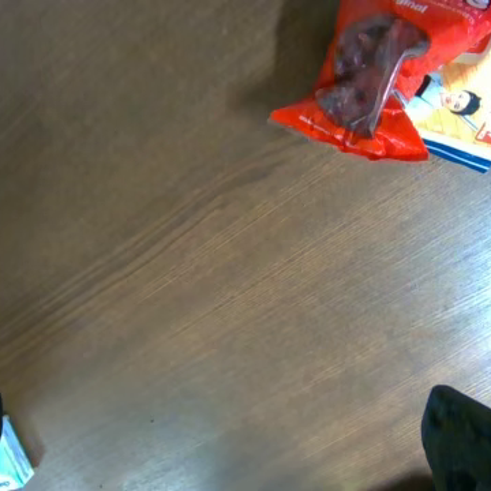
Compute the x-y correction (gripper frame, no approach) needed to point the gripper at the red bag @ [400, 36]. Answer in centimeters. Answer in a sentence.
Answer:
In the end effector's frame, pointing the fingers straight at the red bag @ [400, 36] calls for a shift of 11.1 centimeters to the right and 7.5 centimeters up.
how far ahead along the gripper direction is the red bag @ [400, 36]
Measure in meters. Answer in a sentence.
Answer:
The along-axis distance from the fingertips to the red bag @ [400, 36] works out to 0.218 meters.
